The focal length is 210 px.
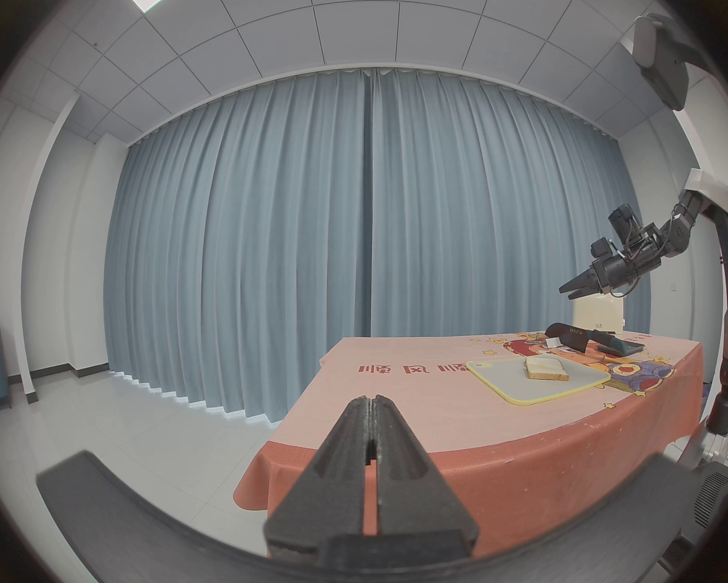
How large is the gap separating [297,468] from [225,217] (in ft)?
5.179

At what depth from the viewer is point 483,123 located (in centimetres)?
116.4

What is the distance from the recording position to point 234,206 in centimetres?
124.0

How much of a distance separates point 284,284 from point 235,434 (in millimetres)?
1015

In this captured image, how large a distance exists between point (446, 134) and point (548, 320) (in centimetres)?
148.6

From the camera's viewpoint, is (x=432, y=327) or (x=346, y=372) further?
(x=432, y=327)

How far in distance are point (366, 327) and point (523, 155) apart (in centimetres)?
169.9

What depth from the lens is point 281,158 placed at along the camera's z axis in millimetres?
1214

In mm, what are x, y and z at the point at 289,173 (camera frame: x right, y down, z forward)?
(-500, -794, 1234)

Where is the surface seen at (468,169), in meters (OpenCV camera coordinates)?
(0.694, -0.815, 1.171)

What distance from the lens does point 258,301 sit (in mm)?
1241

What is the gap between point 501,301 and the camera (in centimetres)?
115.0

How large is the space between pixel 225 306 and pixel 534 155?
2517mm

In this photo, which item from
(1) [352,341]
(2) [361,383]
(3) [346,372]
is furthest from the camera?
(1) [352,341]

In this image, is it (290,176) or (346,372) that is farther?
(290,176)

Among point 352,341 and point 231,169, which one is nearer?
point 352,341

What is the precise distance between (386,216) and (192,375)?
1.825m

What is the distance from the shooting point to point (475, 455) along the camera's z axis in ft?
0.490

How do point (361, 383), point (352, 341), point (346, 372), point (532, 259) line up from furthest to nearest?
point (532, 259) → point (352, 341) → point (346, 372) → point (361, 383)

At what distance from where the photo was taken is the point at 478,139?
3.808 feet

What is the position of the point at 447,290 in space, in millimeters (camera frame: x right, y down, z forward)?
(499, -8, 1181)

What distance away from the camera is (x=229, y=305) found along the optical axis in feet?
4.075

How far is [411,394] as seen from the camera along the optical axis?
296 mm
